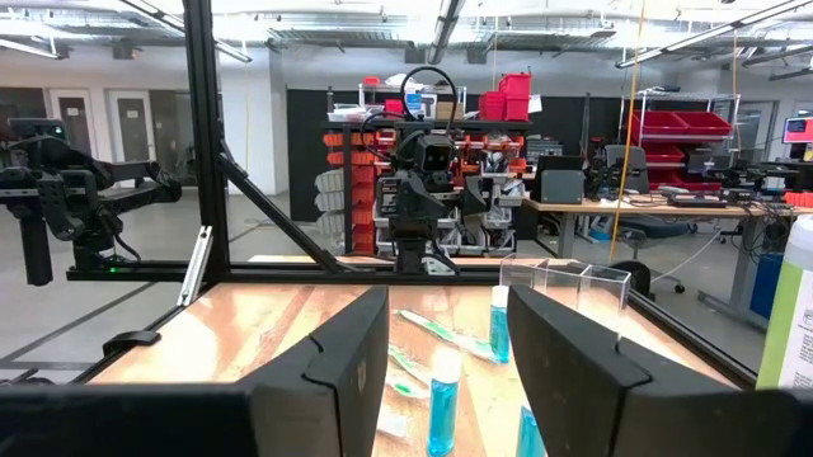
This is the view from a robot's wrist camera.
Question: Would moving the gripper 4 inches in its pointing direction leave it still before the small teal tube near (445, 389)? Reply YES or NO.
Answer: YES

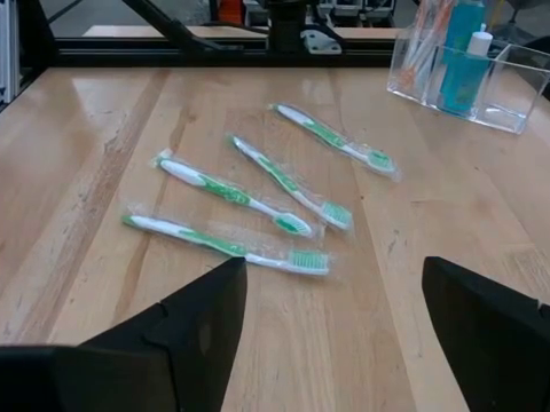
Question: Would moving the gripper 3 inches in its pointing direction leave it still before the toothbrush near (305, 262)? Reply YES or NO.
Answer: YES

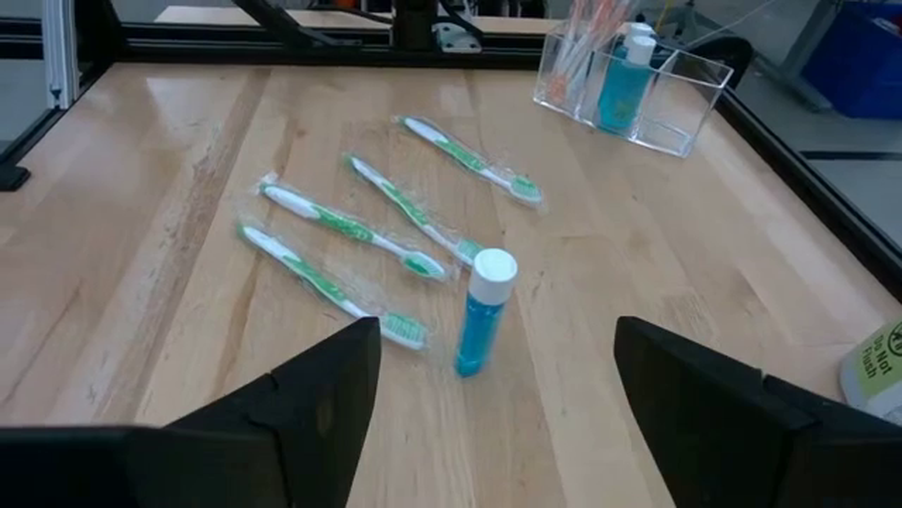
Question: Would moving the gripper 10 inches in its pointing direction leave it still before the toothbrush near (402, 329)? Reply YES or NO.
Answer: NO

